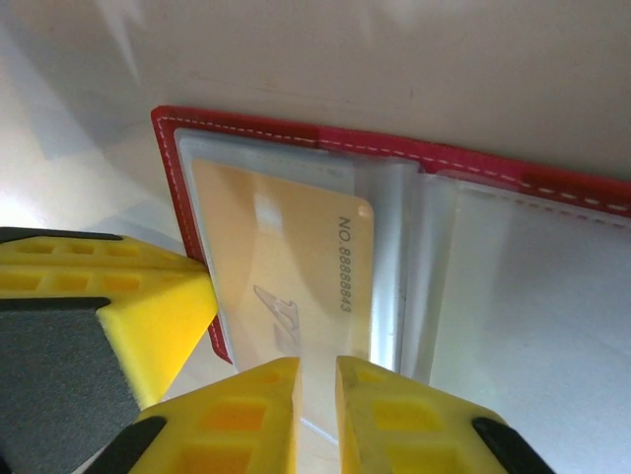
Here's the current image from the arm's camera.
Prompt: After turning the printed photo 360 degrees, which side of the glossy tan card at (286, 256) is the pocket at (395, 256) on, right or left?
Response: right

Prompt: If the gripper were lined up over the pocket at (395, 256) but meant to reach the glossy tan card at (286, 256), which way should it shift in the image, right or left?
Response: left

